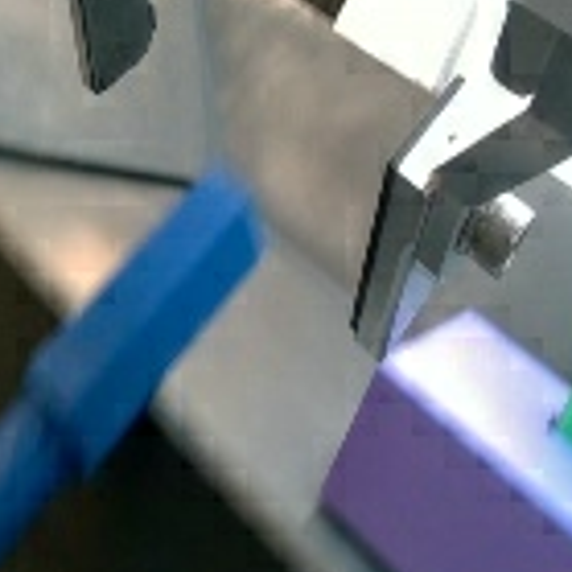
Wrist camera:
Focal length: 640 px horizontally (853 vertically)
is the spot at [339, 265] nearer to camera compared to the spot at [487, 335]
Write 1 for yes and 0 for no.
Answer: 0
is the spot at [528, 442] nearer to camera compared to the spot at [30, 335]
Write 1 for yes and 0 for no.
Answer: 0
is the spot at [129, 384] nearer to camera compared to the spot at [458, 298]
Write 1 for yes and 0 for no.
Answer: 1
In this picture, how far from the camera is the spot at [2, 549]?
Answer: Approximately 11.1 cm.
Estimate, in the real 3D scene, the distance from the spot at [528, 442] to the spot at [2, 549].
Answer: They're about 22.3 cm apart.
